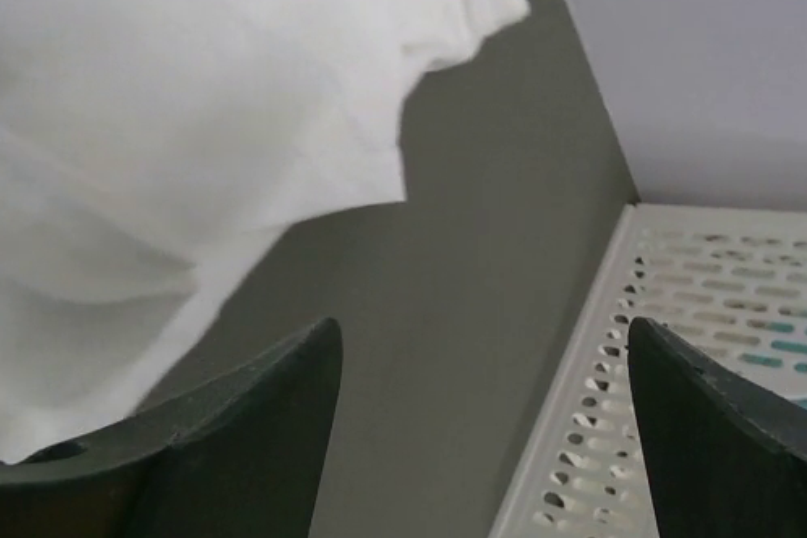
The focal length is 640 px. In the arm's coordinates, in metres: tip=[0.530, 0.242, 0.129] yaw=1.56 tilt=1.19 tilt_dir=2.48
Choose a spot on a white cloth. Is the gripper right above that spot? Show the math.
White cloth: pixel (216, 20)
Where the gripper would land: (237, 296)
Offset right in the image ≈ -0.006 m
Offset up in the image ≈ 0.084 m
Image right, in the arm's axes = (cos(yaw), sin(yaw)) = (cos(1.56), sin(1.56)) = (0.011, 1.000)
Image up, in the arm's axes = (-sin(yaw), cos(yaw)) = (-1.000, 0.011)
Move = offset right * image right + offset up * image up = -0.006 * (0.011, 1.000) + 0.084 * (-1.000, 0.011) = (-0.084, -0.005) m
New position = tip + move = (0.530, 0.242) + (-0.084, -0.005) = (0.446, 0.237) m
Distance to move = sqrt((-0.084)^2 + (-0.005)^2) = 0.084 m
Lined up (within 0.02 m)? 0.084 >= 0.02, so no
